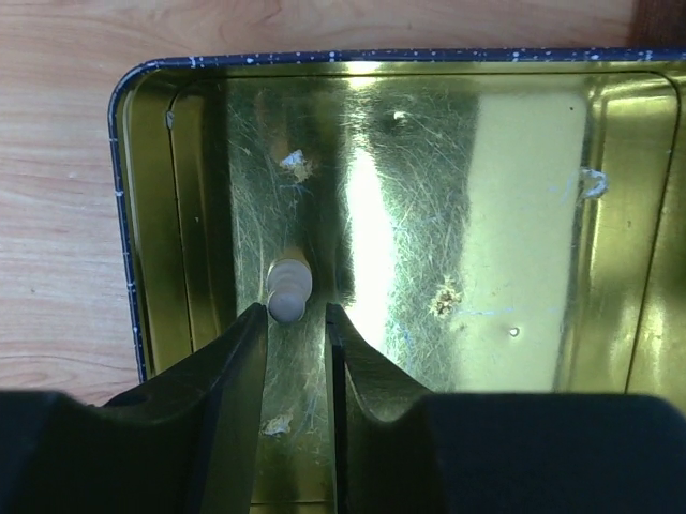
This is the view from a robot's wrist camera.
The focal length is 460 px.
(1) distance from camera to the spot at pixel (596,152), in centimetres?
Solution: 16.4 cm
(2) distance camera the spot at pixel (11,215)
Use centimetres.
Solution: 15.2 cm
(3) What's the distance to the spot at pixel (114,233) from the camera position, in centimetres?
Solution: 15.8 cm
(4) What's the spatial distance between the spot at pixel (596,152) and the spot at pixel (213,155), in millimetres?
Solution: 131 mm
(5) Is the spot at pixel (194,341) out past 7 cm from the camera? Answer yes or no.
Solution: yes
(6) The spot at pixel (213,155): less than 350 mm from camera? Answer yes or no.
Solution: yes
